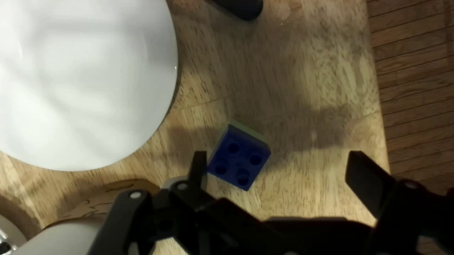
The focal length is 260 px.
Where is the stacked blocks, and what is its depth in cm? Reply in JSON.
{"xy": [239, 157], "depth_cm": 17.0}
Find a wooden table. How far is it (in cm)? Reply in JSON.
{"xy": [319, 67], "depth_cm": 19.0}
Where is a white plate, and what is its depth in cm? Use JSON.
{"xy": [82, 81], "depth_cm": 19.3}
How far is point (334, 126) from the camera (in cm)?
20.2
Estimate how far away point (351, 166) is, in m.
0.154
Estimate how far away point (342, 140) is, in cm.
20.4
